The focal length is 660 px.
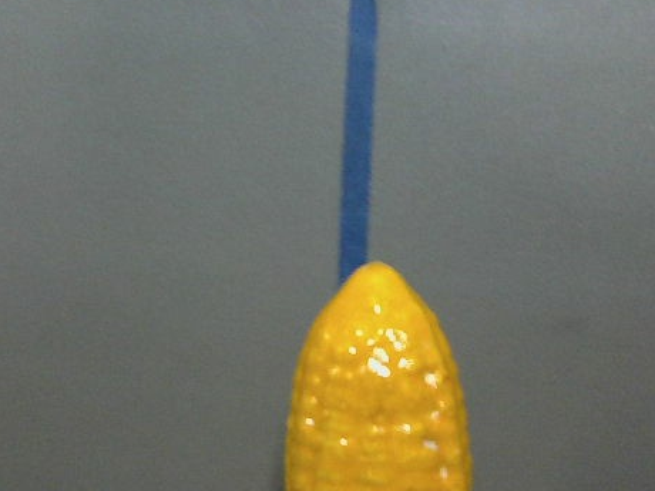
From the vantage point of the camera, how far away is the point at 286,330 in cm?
22.2

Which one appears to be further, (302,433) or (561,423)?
(561,423)

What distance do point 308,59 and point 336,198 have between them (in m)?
0.049

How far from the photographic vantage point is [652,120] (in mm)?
217

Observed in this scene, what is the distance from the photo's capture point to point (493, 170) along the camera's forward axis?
0.219 m

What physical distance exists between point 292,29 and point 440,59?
0.168 ft

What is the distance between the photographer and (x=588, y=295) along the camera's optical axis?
0.710 feet

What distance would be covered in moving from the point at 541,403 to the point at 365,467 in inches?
4.24

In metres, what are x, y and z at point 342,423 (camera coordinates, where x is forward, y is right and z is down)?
(0.132, 0.003, 0.035)

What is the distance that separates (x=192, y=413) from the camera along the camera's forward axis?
0.223 m

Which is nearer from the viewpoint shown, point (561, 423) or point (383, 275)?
point (383, 275)

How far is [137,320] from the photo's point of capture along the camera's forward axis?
0.737 ft

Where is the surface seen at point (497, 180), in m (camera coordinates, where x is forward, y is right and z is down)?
(0.219, 0.056, -0.022)

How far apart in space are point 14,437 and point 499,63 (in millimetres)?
209

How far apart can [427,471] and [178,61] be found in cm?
16.1

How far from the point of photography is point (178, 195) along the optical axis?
225mm

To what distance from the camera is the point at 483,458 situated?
0.215 m

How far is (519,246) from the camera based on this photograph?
0.218m

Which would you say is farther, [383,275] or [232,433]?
[232,433]

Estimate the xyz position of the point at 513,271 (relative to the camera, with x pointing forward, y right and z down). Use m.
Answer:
(0.218, 0.061, 0.008)
